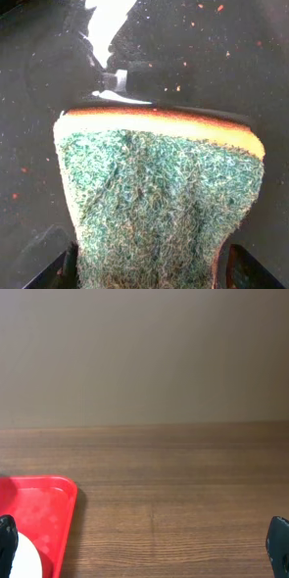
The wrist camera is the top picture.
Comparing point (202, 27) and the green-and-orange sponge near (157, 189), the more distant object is point (202, 27).
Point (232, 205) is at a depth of eighty millimetres.
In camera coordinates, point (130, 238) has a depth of eighty millimetres.
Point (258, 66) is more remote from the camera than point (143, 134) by twenty-seven millimetres.
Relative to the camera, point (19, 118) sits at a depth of one hundred eight millimetres.
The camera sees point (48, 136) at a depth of one hundred eight millimetres.
